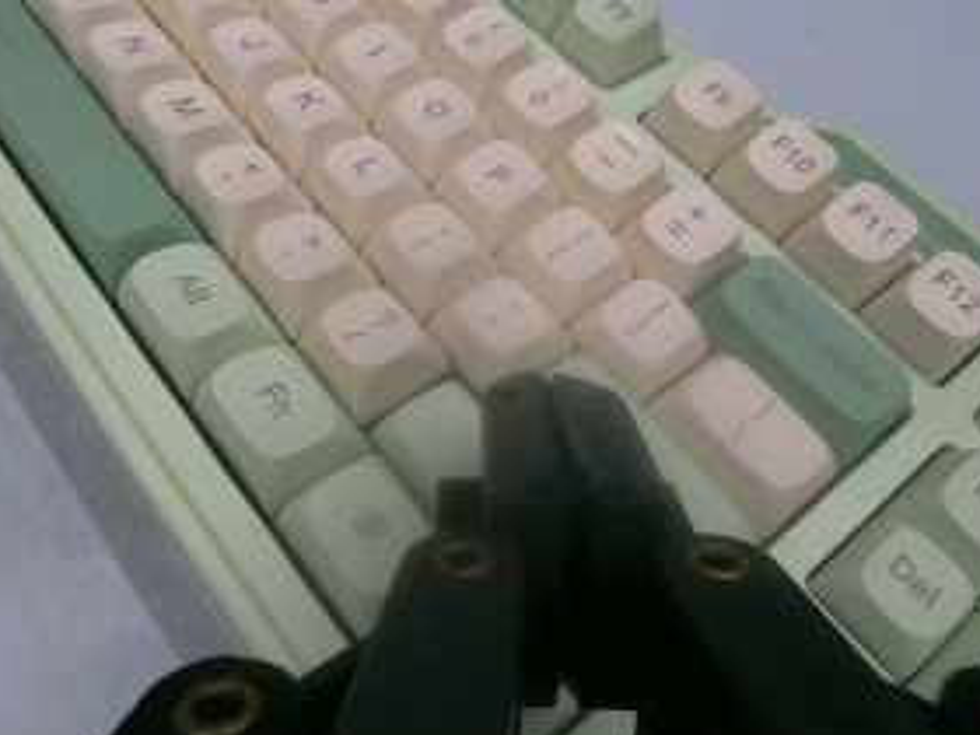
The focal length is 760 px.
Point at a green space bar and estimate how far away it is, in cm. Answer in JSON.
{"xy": [120, 218], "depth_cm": 12.1}
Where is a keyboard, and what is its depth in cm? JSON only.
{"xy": [337, 208], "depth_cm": 13.0}
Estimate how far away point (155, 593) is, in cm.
12.1
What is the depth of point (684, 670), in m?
0.07
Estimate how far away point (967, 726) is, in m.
0.06
